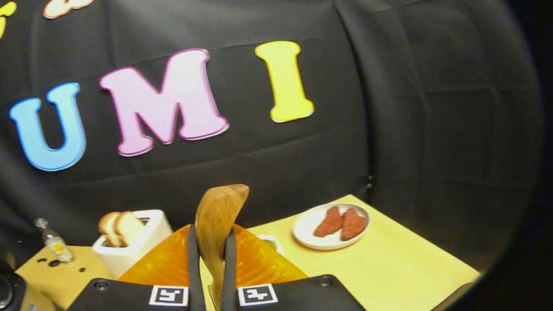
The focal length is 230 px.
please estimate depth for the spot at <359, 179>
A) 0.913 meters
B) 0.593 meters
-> A
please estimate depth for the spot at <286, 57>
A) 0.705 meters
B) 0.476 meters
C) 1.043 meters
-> A
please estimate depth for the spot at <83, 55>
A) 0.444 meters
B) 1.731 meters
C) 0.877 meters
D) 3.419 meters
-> A
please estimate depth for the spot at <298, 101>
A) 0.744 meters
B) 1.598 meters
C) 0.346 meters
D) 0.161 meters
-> A
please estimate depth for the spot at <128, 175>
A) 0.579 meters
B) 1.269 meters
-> A
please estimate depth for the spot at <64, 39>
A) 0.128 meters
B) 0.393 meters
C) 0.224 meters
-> B
